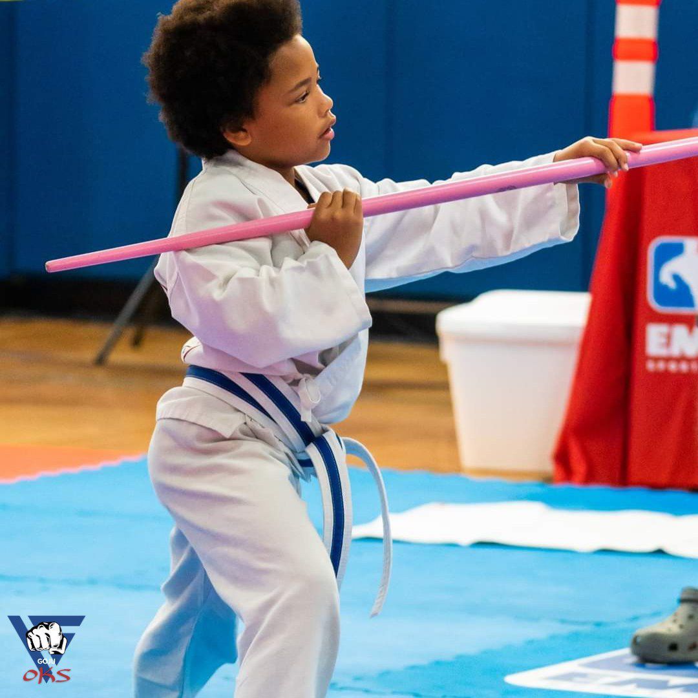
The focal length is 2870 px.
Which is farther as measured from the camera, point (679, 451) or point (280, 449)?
point (679, 451)

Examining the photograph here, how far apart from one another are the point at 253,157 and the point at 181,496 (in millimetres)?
434

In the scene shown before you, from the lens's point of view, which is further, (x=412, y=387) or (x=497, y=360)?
(x=412, y=387)

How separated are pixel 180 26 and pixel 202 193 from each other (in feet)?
0.65

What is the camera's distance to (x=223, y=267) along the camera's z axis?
3216mm

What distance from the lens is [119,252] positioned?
136 inches

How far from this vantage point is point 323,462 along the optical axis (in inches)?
136

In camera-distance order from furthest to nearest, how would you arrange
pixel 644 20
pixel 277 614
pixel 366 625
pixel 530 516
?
1. pixel 644 20
2. pixel 530 516
3. pixel 366 625
4. pixel 277 614

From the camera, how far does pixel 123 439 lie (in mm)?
8548

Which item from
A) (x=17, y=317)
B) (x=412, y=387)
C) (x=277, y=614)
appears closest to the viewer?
(x=277, y=614)

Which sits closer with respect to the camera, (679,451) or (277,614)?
(277,614)

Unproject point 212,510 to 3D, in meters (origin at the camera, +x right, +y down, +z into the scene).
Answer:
(-0.16, 0.19, 3.31)

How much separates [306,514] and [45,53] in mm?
10717

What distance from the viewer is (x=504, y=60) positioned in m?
12.1

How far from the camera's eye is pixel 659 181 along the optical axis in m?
7.03

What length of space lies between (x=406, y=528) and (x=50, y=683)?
214 centimetres

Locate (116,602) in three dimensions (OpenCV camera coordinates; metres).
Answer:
(-0.42, 0.46, 5.18)

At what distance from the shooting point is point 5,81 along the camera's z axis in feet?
46.1

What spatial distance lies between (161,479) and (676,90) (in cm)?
823

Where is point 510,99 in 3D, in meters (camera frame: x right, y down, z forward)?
(0.68, -1.05, 12.10)

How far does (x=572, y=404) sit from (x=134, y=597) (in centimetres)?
224

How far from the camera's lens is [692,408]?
7054 mm

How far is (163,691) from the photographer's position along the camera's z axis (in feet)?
12.1
